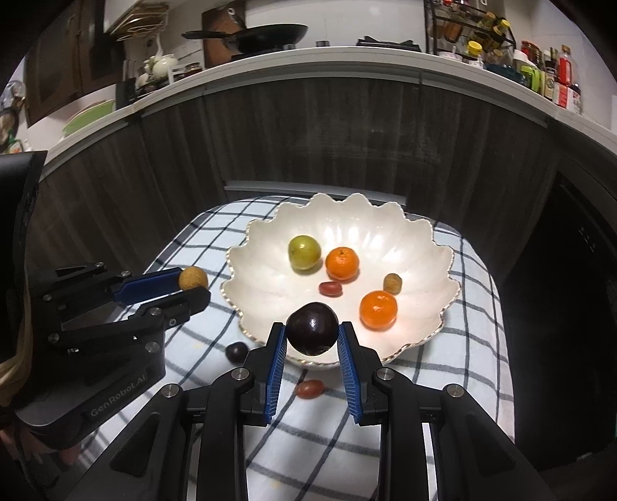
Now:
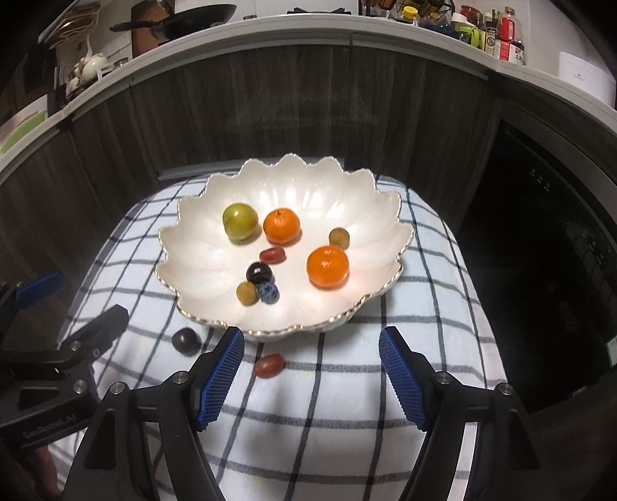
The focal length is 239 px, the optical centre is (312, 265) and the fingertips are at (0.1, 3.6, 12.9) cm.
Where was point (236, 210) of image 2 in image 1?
[302, 243]
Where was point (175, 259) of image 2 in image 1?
[240, 278]
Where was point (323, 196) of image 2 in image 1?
[383, 239]
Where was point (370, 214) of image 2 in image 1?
[424, 263]
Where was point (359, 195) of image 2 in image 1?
[416, 244]
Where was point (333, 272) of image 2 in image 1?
[382, 316]
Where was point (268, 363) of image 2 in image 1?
[309, 387]
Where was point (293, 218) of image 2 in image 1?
[353, 258]
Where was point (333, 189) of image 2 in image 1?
[393, 233]
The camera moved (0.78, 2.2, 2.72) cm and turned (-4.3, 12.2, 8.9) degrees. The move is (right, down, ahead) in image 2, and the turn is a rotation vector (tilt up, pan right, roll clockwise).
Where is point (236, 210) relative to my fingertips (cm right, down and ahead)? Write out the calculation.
In image 1: (302, 243)
Lens distortion: too large to triangulate
Depth ≈ 28.1 cm
Right of the camera ≈ -9.5 cm
Down from the camera ≈ -6.8 cm
From the fingertips = (right, down, depth) − fingertips = (-9.5, -6.8, 28.1) − (0.1, 3.6, 12.9) = (-9.6, -10.4, 15.2) cm
Between the fingers? no
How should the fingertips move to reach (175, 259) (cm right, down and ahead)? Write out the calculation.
In image 1: (240, 278)
Lens distortion: too large to triangulate
Depth ≈ 23.7 cm
Right of the camera ≈ -15.5 cm
Down from the camera ≈ -0.6 cm
From the fingertips = (right, down, depth) − fingertips = (-15.5, -0.6, 23.7) − (0.1, 3.6, 12.9) = (-15.6, -4.2, 10.8) cm
Between the fingers? no
